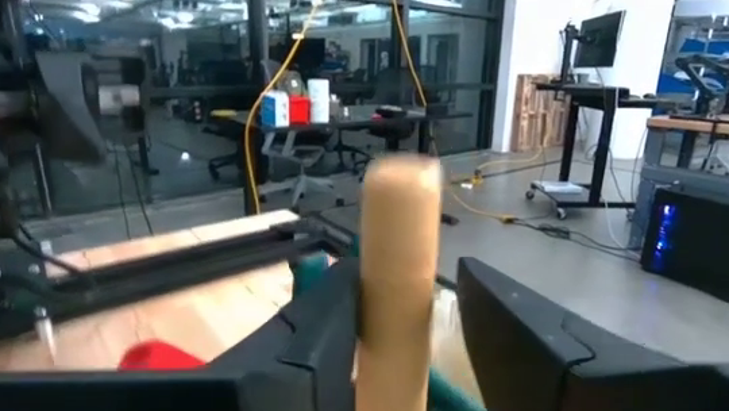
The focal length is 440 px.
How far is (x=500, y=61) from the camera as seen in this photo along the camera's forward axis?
5.247 metres

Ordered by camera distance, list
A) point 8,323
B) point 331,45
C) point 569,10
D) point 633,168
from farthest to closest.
point 569,10
point 331,45
point 633,168
point 8,323

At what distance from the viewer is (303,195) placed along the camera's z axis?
3.641 m

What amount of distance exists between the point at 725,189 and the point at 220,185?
3.522m

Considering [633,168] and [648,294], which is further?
[633,168]

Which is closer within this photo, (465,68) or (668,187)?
(668,187)

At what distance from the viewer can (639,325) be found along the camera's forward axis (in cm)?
197.1

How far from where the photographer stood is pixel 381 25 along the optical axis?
14.031 feet

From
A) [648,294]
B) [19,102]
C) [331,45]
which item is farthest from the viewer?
[331,45]

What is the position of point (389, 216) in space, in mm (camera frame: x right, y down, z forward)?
(5, 2, 89)

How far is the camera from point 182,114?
3575 millimetres

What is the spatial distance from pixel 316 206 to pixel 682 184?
7.898 feet

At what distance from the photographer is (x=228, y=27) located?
3.572 metres

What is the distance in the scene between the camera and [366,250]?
94 mm

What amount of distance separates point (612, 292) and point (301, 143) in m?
2.284

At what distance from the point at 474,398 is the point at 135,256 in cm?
45.7

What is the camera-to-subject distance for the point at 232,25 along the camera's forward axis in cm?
358.5

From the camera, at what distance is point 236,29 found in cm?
360.8

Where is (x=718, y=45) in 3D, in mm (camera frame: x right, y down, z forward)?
(3402, -1536, 4058)

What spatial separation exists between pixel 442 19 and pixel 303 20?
1.713 m

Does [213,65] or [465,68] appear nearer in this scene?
[213,65]

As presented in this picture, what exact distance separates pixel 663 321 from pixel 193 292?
222.3 centimetres

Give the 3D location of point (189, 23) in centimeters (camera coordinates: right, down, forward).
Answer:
(-138.3, -143.9, 343.9)
